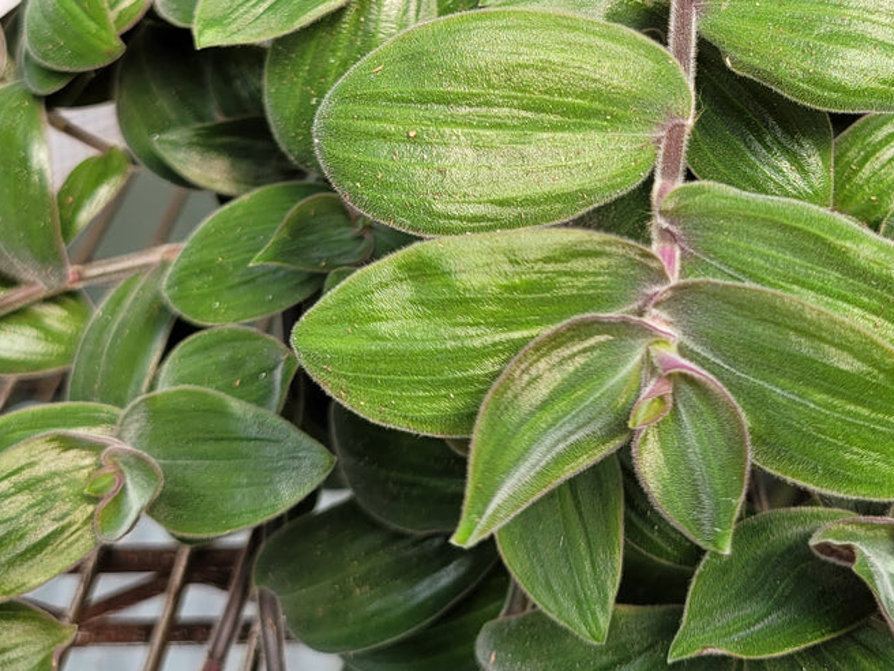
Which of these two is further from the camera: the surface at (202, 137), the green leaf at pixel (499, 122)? The surface at (202, 137) is further away.
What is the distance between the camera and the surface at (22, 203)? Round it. Looks like 35 cm.
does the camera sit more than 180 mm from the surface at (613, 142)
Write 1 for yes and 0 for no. 1
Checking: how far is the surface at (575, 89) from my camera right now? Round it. I'd estimate 27 cm.
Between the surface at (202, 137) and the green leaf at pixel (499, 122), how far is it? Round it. About 11 cm apart.
